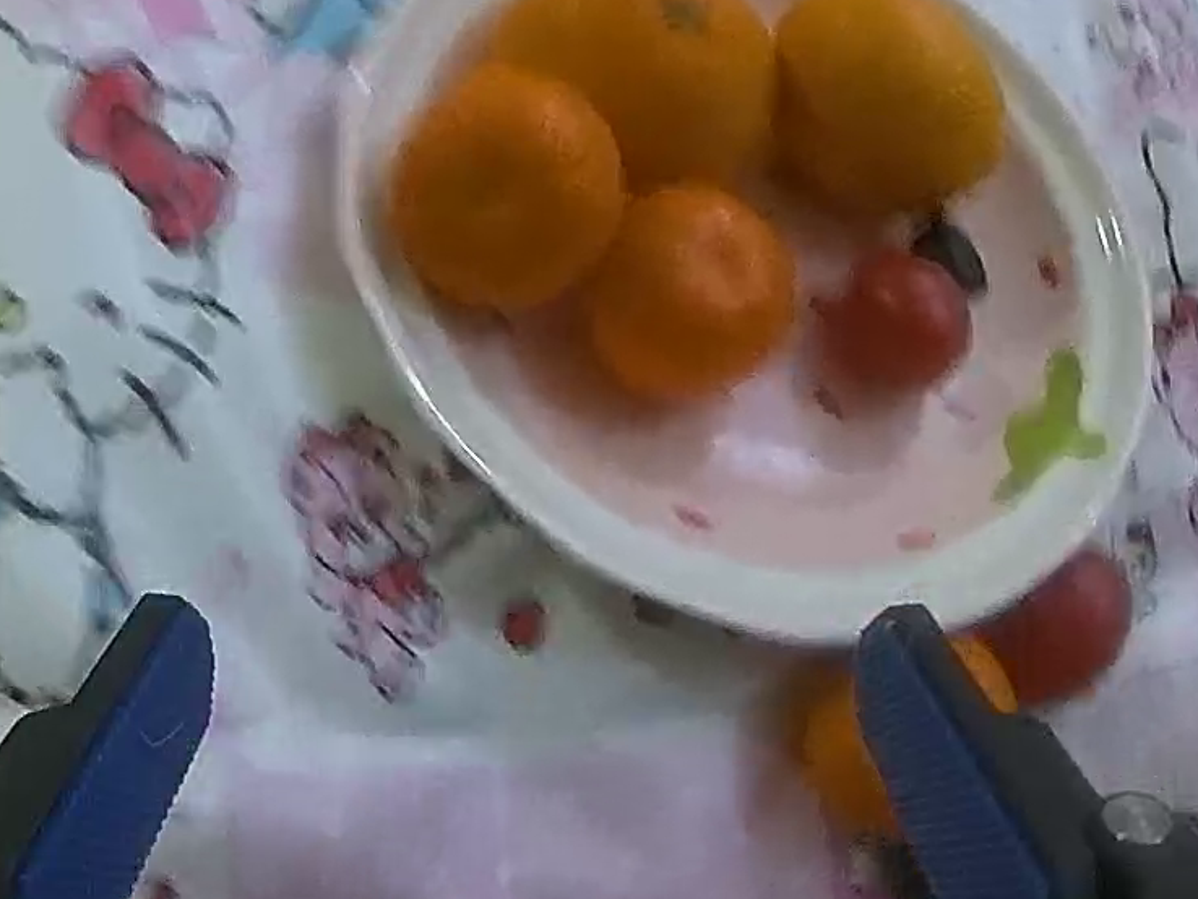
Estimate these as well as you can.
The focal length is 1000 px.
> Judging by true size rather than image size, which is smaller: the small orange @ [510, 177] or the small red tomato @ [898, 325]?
the small red tomato
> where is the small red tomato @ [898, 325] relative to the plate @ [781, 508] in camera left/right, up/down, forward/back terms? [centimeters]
2.8 centimeters to the right, 3.9 centimeters up and 0.6 centimeters forward
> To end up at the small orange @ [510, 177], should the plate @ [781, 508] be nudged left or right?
left
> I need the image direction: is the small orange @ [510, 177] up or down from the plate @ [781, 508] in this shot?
up
